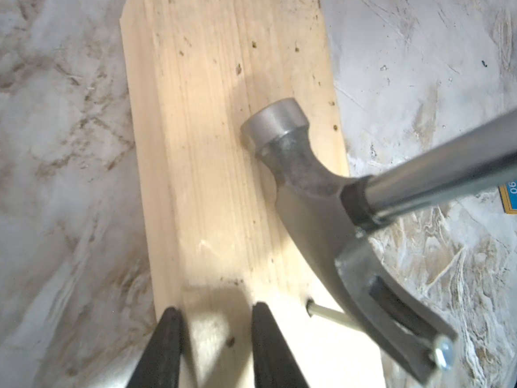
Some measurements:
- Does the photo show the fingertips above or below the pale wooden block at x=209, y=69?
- In the photo, the fingertips are below the pale wooden block at x=209, y=69.
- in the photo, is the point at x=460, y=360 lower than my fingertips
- Yes.
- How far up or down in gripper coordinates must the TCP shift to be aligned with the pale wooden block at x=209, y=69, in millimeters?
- Shift 65 mm up.
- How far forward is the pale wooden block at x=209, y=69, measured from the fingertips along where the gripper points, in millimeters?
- I'd say 45 mm.
